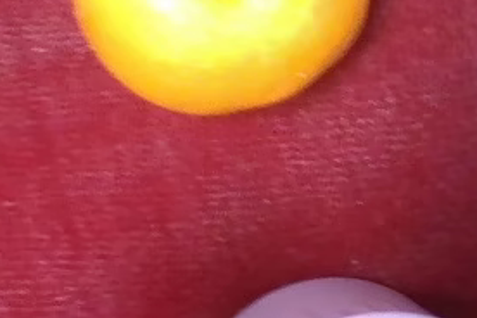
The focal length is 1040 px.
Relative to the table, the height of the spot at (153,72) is 0.045 m.
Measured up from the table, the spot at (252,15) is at 0.054 m.
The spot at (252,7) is 0.055 m above the table.
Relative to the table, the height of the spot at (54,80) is 0.000 m.
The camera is 0.292 m above the table.
